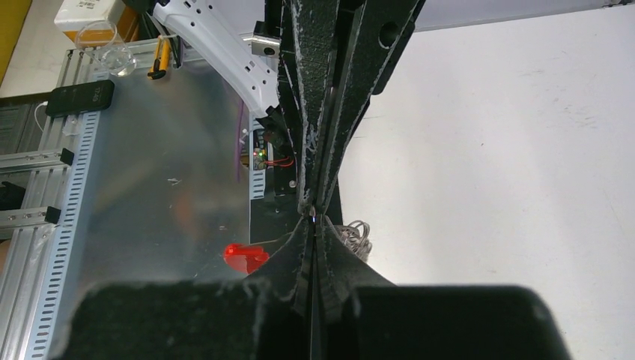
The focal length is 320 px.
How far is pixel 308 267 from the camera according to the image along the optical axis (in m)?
0.090

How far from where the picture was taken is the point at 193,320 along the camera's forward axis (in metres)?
0.031

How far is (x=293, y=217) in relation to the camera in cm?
56.8

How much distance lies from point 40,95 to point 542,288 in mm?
2325

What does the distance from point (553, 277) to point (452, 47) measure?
1.559 feet

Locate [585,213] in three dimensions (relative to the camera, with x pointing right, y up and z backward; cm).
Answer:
(44.1, -5.1, -52.8)

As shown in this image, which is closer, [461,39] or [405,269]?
[405,269]

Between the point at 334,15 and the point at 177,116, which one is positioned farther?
the point at 177,116

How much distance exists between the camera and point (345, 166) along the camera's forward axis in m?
0.597

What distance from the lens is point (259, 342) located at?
1.25 inches

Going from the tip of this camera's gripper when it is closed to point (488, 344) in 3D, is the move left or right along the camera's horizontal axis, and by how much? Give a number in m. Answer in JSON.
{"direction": "right", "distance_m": 0.017}

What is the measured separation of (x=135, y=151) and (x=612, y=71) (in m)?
0.957

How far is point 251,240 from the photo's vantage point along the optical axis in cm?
55.9

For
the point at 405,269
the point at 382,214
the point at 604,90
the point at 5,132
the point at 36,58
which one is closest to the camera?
the point at 405,269

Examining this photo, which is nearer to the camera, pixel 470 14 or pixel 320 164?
pixel 320 164

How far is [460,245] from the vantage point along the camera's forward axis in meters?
0.526

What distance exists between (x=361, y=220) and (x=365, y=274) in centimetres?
48.3

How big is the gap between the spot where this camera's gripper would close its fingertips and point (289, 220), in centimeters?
42.3

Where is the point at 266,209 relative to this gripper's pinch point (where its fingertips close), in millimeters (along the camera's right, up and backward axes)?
(-90, -30, -429)

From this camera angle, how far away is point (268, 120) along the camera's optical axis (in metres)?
0.528

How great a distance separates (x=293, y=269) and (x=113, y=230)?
24.82 inches

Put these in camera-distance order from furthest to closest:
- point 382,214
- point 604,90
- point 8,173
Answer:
point 8,173
point 604,90
point 382,214

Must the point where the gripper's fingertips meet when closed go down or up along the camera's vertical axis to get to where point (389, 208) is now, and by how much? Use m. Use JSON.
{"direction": "down", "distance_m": 0.028}

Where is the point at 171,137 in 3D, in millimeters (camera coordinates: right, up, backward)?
(-300, 92, -657)

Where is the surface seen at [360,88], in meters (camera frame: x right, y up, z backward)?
(0.017, 0.038, -0.130)

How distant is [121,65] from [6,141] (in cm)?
146.8

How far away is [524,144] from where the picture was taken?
1.912 ft
